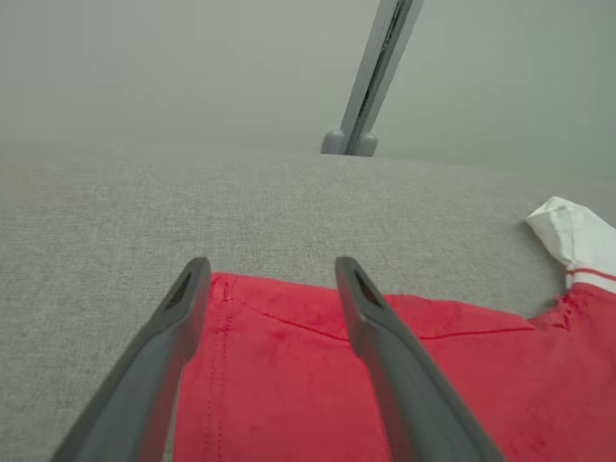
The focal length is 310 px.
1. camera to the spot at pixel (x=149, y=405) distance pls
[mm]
Its depth is about 57 mm.
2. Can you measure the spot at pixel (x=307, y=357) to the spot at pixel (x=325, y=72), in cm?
Around 53.9 cm.
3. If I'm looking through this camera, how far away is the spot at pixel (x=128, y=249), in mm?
181 mm or so.
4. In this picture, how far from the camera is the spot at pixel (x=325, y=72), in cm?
56.7 cm, roughly.
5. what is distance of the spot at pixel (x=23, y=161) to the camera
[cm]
Approximately 22.9 cm.
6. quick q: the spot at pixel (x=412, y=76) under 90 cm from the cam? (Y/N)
Y.
